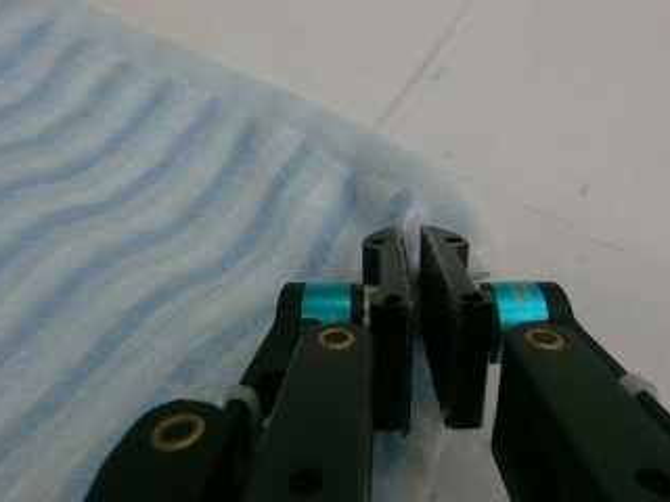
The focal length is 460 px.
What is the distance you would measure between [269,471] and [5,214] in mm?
112

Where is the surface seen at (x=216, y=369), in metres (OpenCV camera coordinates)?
(-0.023, 0.023, 0.092)

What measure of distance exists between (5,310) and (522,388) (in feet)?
0.35

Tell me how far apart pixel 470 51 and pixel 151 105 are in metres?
0.10

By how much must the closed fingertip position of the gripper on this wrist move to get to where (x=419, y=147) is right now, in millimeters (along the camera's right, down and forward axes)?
(9, -36, 19)

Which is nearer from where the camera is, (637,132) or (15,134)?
(637,132)

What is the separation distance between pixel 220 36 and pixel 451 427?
0.470 feet

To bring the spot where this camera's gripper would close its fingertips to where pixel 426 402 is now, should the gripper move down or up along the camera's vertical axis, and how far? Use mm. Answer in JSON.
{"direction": "down", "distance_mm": 23}

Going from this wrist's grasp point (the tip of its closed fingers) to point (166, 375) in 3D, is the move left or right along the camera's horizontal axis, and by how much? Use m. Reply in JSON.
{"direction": "left", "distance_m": 0.049}

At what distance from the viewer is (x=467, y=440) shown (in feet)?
0.29

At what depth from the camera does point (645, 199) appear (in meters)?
0.12

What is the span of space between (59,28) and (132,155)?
0.07 meters

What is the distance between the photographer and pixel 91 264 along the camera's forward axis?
0.11 meters

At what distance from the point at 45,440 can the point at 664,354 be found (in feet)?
0.44

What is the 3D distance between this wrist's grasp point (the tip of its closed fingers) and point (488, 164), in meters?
0.04

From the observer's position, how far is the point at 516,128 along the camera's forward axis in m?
0.13

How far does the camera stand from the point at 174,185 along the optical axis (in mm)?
127

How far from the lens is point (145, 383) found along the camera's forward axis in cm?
9.3

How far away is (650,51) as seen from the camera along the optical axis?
0.445ft

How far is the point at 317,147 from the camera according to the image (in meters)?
0.13

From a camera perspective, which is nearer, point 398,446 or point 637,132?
point 398,446

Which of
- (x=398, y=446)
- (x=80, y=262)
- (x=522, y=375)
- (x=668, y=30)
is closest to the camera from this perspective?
(x=522, y=375)

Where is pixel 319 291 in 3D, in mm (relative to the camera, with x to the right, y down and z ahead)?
(-3, 7, 82)

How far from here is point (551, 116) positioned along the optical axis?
0.13m

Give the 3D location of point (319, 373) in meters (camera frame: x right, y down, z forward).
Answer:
(-0.002, 0.016, 0.061)

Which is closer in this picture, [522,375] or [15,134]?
[522,375]

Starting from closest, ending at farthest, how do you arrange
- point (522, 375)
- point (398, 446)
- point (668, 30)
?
1. point (522, 375)
2. point (398, 446)
3. point (668, 30)
